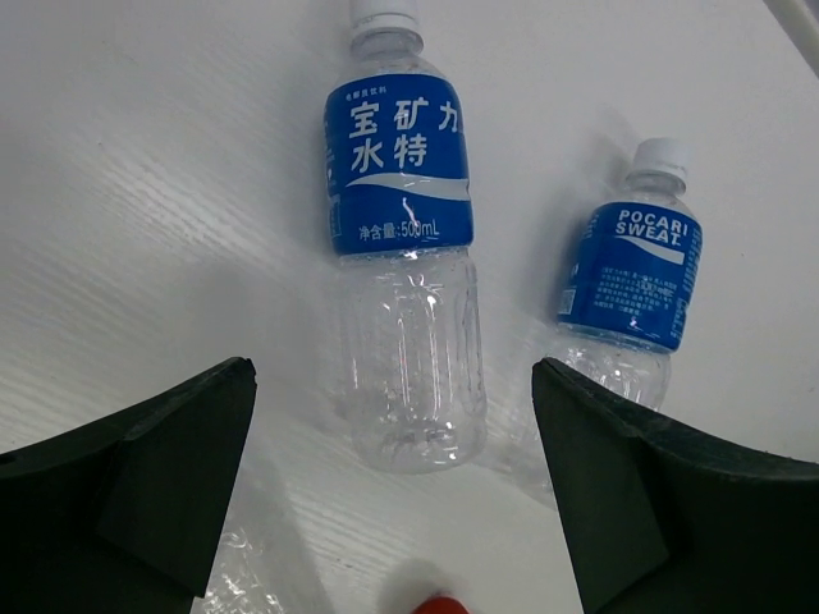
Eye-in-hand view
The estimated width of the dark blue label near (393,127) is 59mm.
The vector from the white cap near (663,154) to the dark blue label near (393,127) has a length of 166mm.
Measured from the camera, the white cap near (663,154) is 273mm away.
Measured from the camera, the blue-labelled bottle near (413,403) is 271mm away.
